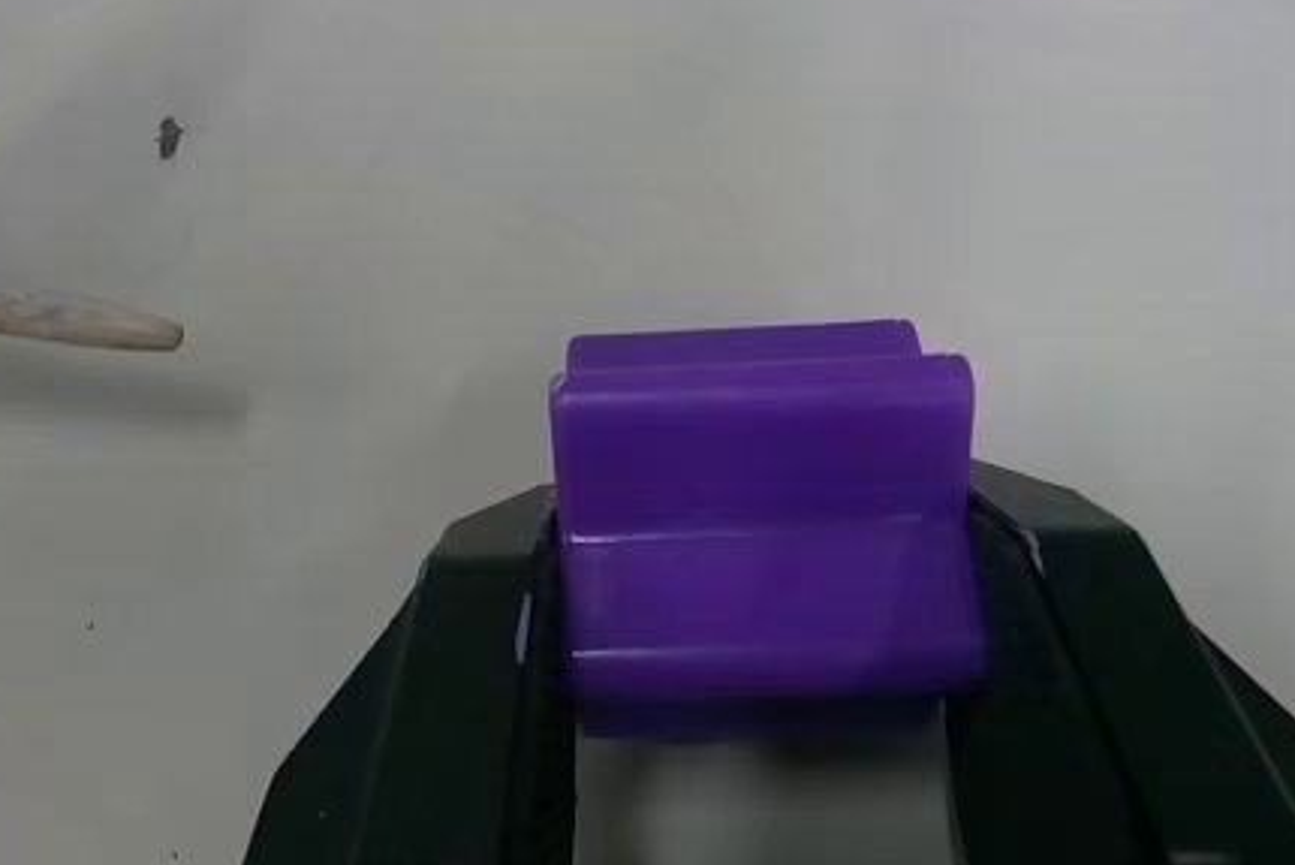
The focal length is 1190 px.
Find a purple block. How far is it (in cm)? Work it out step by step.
Pixel: (760, 507)
Edge pixels: (565, 538), (965, 519)
Size in the image = sqrt((965 - 565)^2 + (538 - 519)^2) = 400 px
Real size: about 2.9 cm
Depth = focal length * real size / size in the image = 1190 * 2.9 / 400 = 8.6 cm
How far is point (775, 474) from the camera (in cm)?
8.3
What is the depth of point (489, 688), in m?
0.07
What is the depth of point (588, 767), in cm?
9.3
